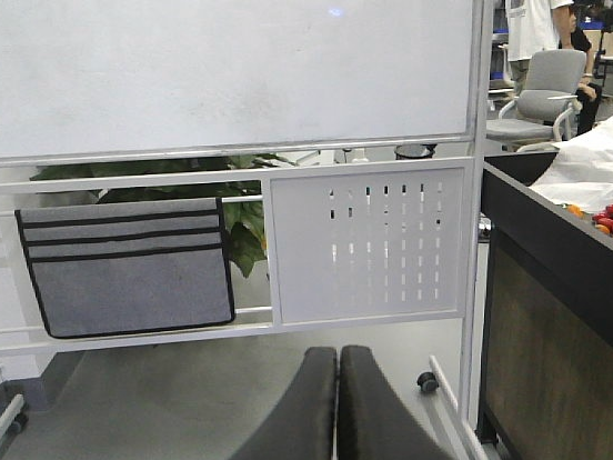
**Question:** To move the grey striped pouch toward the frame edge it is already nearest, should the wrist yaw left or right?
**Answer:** right

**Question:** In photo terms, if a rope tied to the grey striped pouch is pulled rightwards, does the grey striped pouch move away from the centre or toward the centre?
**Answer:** toward the centre

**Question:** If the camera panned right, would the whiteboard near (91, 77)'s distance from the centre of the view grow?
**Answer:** yes

